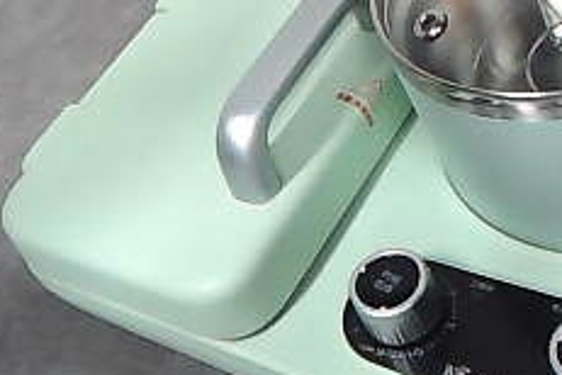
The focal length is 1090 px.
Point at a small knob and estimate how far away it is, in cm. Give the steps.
Pixel: (395, 298)
Endpoints: (370, 257), (422, 336)
Size in the image = √((422 - 370)² + (336 - 257)²) = 95 px
Actual size ≈ 3.7 cm
Depth = focal length · actual size / size in the image = 1090 · 3.7 / 95 = 42.5 cm
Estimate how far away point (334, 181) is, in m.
0.479
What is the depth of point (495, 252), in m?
0.445
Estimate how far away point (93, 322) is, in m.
0.582
